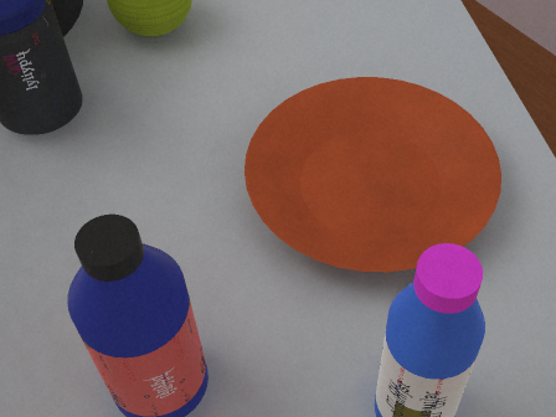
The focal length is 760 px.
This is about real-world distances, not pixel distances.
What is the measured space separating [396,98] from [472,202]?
4.51 inches

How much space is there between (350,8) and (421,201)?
23.4 cm

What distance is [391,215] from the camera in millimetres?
549

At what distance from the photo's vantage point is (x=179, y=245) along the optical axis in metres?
0.545

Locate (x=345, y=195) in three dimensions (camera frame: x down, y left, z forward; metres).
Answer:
(-0.010, -0.050, 0.562)

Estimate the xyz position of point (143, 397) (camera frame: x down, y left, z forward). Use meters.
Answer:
(0.106, 0.076, 0.430)

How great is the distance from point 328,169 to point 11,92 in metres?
0.240

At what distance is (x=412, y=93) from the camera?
601 millimetres

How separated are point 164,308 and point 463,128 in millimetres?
300

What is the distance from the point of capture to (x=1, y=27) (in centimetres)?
53.1

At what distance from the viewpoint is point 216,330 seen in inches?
19.73

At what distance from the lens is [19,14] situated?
530 millimetres

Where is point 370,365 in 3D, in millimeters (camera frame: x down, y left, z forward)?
(100, -59, 481)

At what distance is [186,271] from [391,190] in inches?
6.35

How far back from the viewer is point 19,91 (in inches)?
22.52

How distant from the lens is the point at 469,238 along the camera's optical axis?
509 mm

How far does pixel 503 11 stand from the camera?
1117 mm
